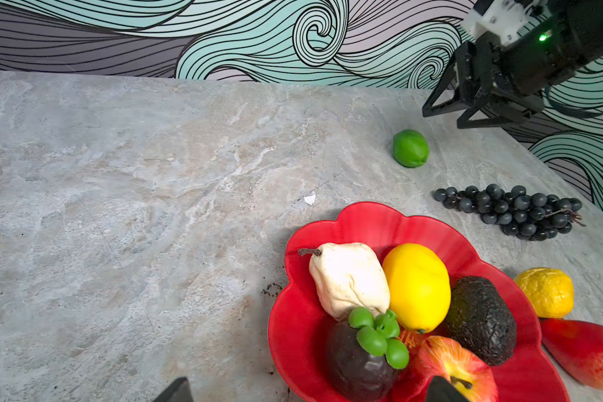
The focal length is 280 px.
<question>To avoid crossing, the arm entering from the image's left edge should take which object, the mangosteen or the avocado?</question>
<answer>the mangosteen</answer>
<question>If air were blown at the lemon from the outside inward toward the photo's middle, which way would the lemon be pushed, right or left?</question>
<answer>left</answer>
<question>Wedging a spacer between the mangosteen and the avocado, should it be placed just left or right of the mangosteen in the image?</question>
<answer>right</answer>
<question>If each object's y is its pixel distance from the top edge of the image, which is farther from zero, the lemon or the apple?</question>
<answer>the apple</answer>
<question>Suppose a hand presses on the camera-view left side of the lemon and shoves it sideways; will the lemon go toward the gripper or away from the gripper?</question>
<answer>away from the gripper</answer>
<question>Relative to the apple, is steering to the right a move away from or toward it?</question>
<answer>toward</answer>
